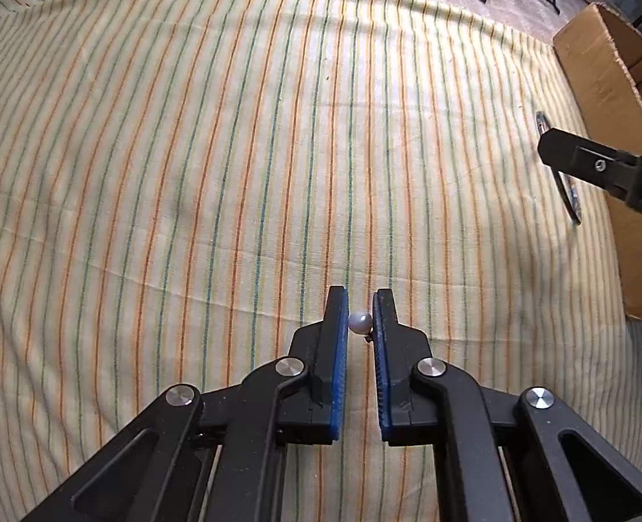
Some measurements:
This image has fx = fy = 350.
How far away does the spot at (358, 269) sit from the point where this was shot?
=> 14.8 cm
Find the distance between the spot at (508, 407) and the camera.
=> 6.9 cm
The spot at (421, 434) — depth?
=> 7.0 cm
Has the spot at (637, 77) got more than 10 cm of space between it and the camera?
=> Yep
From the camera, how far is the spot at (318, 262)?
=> 14.5 cm
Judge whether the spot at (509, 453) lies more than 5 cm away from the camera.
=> Yep
